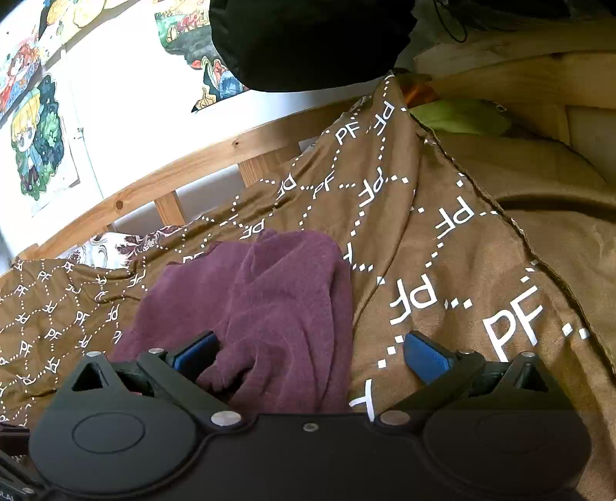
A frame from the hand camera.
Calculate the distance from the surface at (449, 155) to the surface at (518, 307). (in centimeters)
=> Best guess: 15.7 centimeters.
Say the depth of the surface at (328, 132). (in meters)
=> Roughly 0.325 meters.
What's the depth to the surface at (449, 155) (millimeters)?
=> It's 208 millimeters away.
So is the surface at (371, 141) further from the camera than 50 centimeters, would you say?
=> no
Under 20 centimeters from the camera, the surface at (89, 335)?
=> no
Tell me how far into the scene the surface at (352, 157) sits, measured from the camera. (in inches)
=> The depth is 11.3 inches.
